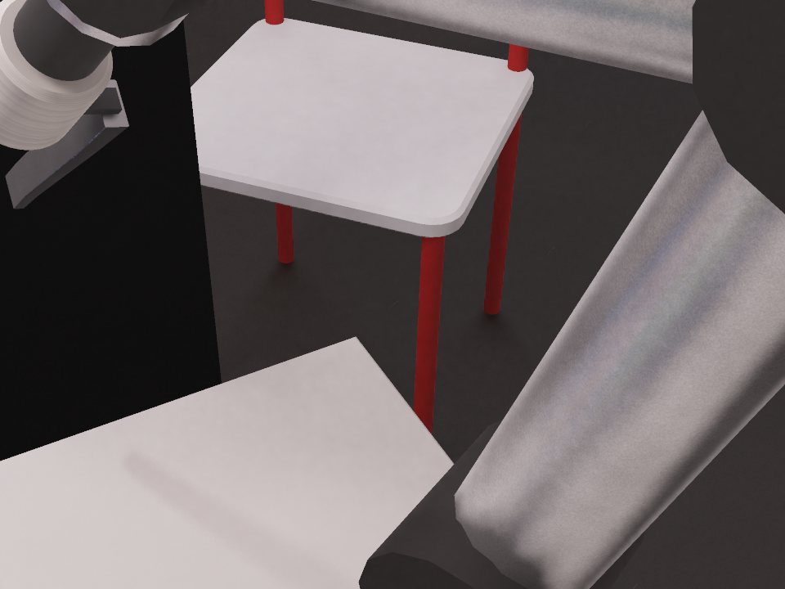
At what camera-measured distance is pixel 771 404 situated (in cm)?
175.5

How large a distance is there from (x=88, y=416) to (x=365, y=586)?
2.587 feet

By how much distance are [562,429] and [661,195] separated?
99 millimetres

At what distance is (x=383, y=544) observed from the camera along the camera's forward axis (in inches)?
19.48

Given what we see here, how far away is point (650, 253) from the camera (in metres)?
0.339

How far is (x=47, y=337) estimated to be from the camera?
113.5 cm

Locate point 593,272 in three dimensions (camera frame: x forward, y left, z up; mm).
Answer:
(1995, -356, 38)

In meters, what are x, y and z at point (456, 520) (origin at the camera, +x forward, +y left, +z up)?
(0.479, -0.027, -0.096)

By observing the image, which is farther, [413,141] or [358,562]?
[413,141]

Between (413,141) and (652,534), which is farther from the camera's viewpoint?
(652,534)

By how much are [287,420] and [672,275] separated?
18.15 inches

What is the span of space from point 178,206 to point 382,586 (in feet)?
2.274

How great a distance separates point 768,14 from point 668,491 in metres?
0.199

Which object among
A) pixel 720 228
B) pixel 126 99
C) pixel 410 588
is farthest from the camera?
pixel 126 99

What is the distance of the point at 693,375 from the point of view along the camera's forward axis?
34.7 cm

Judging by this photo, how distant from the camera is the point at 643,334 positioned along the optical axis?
1.146ft

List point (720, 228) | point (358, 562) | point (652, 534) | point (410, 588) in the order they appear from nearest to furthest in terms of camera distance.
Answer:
point (720, 228) < point (410, 588) < point (358, 562) < point (652, 534)

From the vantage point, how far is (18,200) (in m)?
0.686

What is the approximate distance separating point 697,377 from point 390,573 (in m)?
0.192

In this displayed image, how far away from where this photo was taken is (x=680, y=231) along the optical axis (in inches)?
12.81

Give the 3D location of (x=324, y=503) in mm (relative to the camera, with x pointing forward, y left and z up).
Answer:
(703, 43, -130)

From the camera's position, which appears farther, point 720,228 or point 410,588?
point 410,588

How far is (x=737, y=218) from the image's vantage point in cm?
30.7
